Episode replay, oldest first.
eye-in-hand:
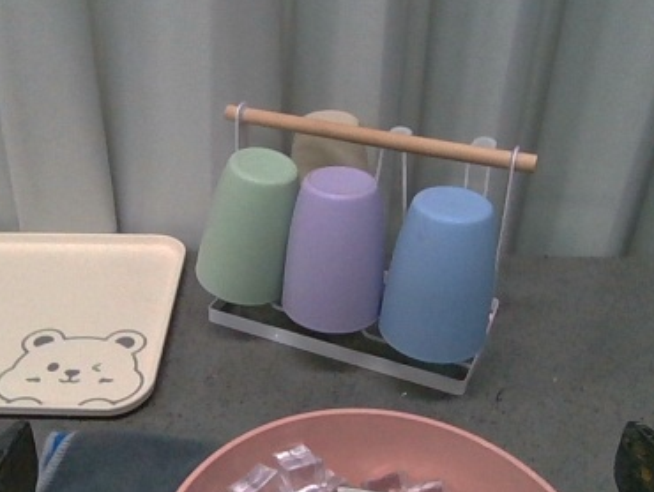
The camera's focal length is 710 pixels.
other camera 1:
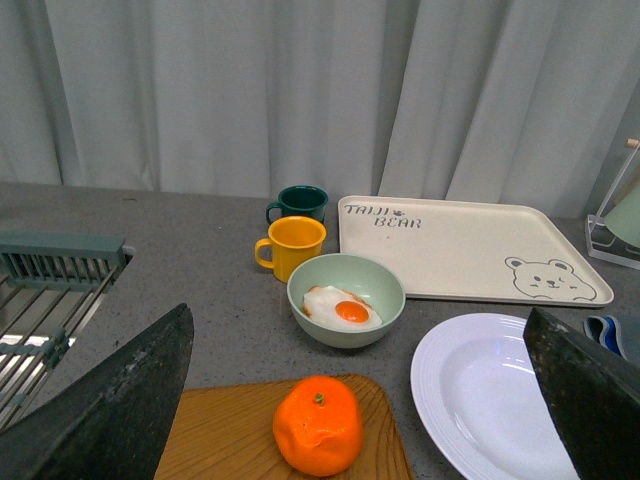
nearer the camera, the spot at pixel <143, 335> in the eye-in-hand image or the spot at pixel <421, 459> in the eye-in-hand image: the spot at pixel <421, 459> in the eye-in-hand image
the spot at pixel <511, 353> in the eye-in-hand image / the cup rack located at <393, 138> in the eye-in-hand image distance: 21.0 cm
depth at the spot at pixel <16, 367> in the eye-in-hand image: 54.7 cm
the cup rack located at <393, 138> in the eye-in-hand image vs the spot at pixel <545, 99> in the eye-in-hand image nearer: the cup rack located at <393, 138> in the eye-in-hand image
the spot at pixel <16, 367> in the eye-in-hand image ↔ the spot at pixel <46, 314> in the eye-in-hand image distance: 7.6 cm
